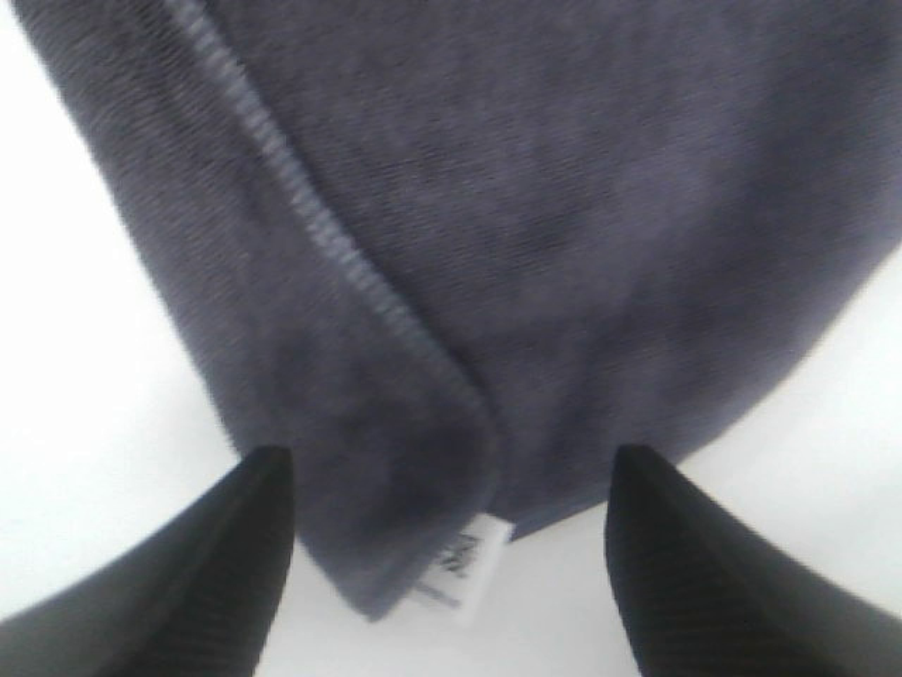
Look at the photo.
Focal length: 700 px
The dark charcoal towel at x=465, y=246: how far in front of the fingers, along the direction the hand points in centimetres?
I'd say 5.2 cm.
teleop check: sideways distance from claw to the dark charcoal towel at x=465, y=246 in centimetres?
Probably 0.4 cm right.
